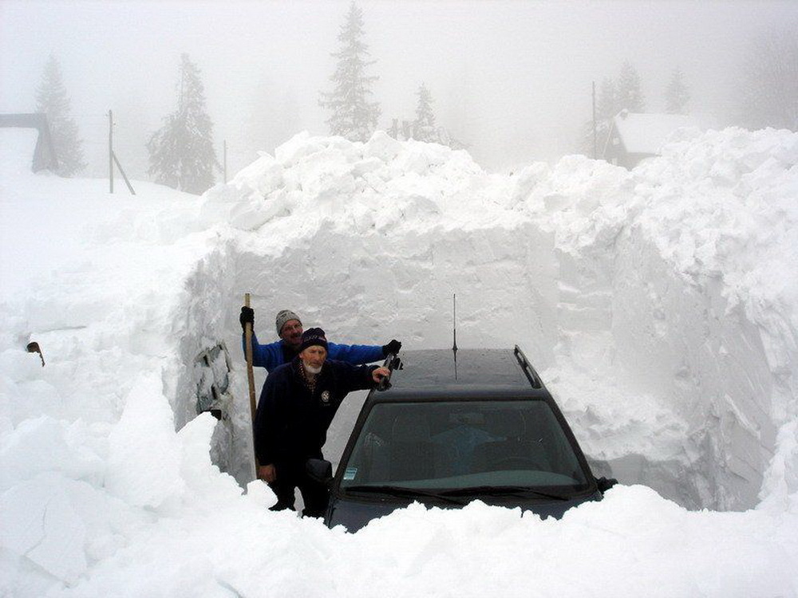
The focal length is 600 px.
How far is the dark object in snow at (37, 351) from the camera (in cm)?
365.4
